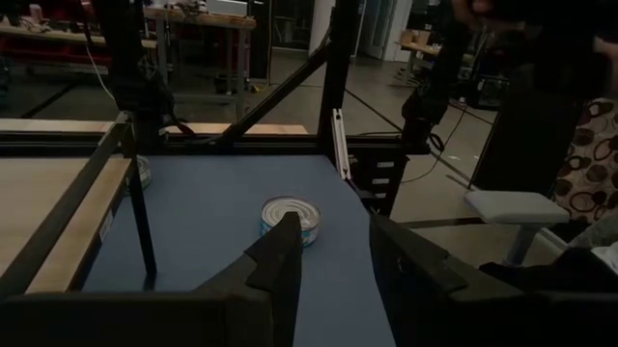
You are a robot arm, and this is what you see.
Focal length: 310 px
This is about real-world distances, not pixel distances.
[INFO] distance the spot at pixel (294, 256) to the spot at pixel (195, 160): 57cm
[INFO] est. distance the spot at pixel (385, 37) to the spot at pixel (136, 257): 609cm
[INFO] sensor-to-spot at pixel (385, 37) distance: 564cm
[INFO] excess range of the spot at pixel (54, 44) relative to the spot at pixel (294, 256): 286cm
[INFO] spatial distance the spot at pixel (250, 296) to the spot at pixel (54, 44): 399cm
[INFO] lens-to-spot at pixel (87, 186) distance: 18cm
